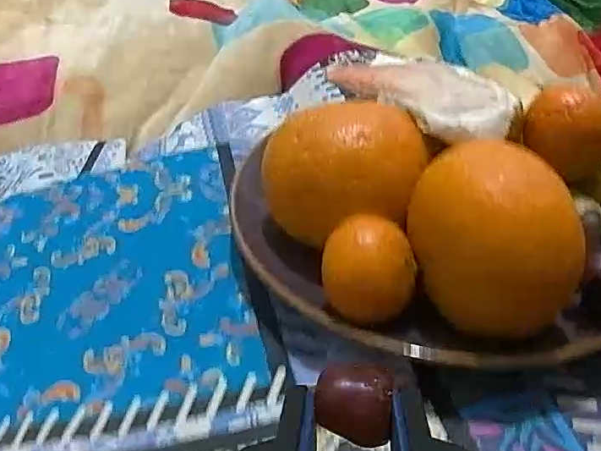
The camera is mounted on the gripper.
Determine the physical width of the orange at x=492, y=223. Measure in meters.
0.050 meters, roughly.
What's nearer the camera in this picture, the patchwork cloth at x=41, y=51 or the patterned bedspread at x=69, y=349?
The patterned bedspread is the nearer one.
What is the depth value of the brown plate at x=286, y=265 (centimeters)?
I'd say 18.5 centimeters.
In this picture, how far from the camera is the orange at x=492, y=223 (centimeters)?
I'd estimate 13.9 centimeters.
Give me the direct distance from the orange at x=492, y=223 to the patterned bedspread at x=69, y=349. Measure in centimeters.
The distance is about 15.3 centimeters.
